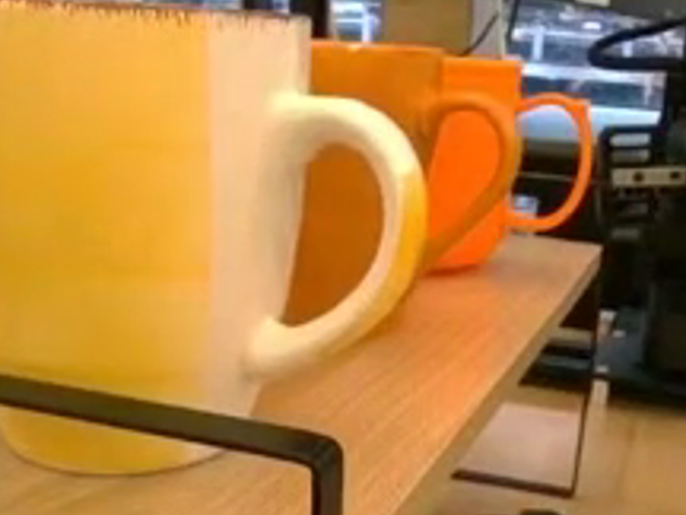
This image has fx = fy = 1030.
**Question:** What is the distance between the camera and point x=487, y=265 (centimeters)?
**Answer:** I'd estimate 47.9 centimeters.

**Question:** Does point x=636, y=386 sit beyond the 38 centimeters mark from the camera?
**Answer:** Yes.

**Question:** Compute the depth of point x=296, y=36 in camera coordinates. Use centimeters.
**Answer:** I'd say 23.4 centimeters.

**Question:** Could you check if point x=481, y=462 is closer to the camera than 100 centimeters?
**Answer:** Yes.

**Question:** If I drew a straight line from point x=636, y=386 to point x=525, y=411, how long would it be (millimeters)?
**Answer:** Estimated: 93 millimeters.

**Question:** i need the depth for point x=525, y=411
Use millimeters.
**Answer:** Its depth is about 707 millimeters.

